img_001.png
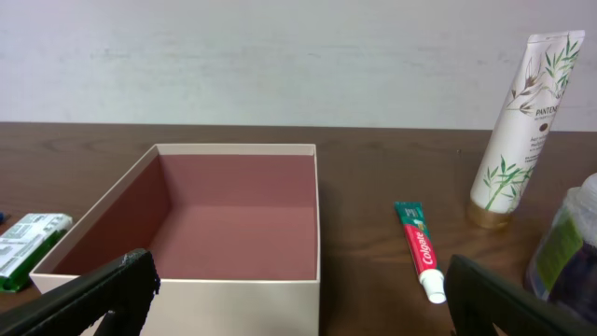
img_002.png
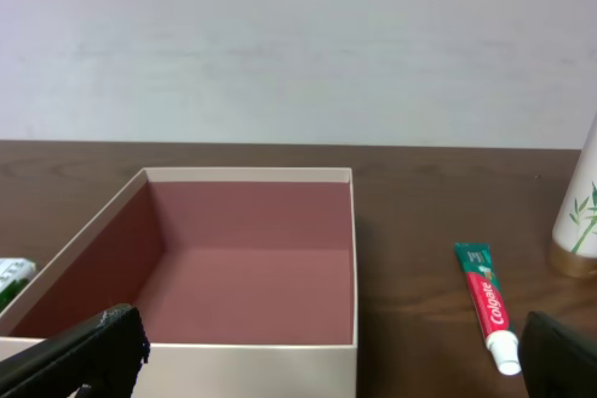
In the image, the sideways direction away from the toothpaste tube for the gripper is left.
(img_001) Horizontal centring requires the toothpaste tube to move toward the left.
